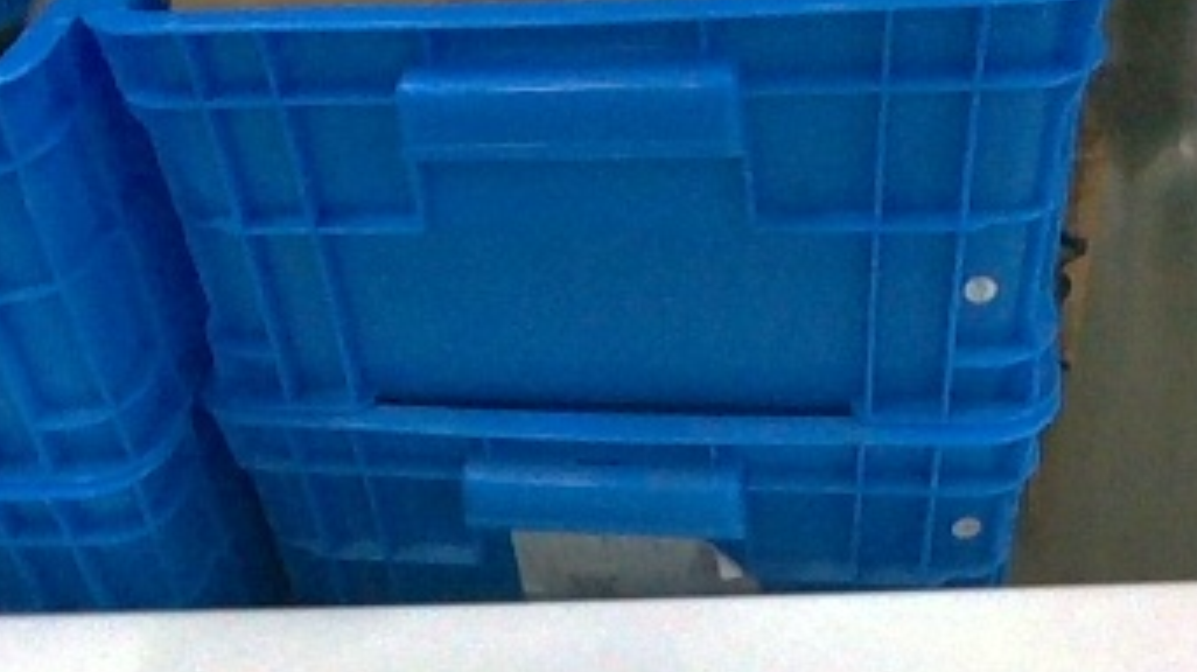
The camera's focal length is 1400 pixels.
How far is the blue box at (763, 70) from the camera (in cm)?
43.3
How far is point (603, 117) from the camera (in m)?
0.415
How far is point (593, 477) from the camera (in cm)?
50.6
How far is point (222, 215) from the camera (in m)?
0.477
